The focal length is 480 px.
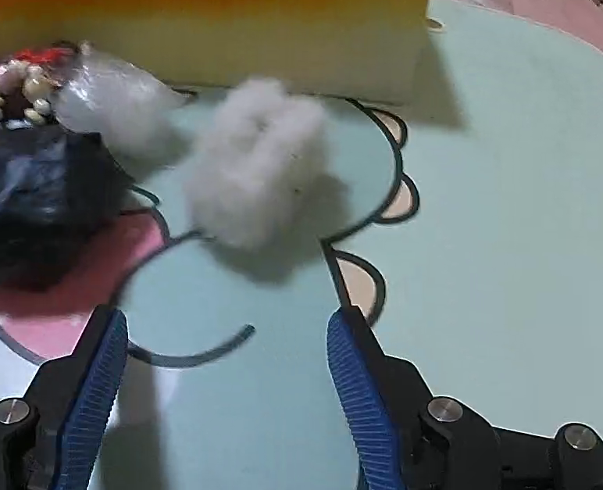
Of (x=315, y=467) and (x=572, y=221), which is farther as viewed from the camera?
(x=572, y=221)

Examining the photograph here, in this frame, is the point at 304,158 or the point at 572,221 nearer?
the point at 304,158

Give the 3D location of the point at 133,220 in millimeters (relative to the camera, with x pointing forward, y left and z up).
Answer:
(156, 57, 8)

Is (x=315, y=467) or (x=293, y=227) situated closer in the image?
(x=315, y=467)

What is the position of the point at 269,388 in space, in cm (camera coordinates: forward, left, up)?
(12.7, 0.8, -3.9)

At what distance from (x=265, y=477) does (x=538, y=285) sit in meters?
0.11

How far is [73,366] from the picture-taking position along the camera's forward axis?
86mm

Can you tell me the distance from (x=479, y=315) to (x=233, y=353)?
79mm

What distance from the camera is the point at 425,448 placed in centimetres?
7.7

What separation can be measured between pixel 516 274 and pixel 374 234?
54 millimetres

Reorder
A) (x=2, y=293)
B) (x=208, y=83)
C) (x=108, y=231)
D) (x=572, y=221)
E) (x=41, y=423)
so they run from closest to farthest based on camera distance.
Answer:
(x=41, y=423) → (x=2, y=293) → (x=108, y=231) → (x=572, y=221) → (x=208, y=83)

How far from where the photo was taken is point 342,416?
125 mm

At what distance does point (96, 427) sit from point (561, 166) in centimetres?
21.0

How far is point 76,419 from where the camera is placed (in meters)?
0.07

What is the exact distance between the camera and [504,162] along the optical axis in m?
0.19

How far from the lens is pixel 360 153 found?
0.19 metres

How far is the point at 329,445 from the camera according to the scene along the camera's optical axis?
0.12m

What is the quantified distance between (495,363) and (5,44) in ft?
0.79

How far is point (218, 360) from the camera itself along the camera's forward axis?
13.0 cm

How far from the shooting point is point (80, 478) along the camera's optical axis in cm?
7.1

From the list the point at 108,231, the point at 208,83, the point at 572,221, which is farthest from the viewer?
the point at 208,83

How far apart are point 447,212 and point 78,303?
0.13m

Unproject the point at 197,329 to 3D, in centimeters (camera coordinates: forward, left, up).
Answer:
(13.5, 3.0, -2.5)
